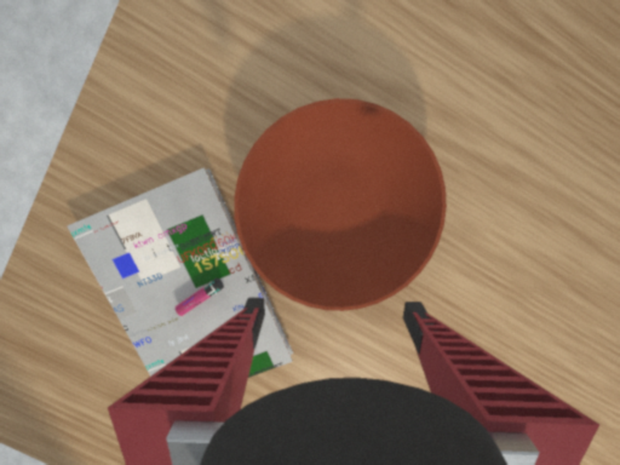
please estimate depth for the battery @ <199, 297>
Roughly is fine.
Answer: 238 millimeters
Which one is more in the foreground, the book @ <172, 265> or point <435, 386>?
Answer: point <435, 386>
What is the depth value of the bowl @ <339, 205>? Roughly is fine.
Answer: 244 millimeters
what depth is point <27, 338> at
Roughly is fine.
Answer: 270 millimeters
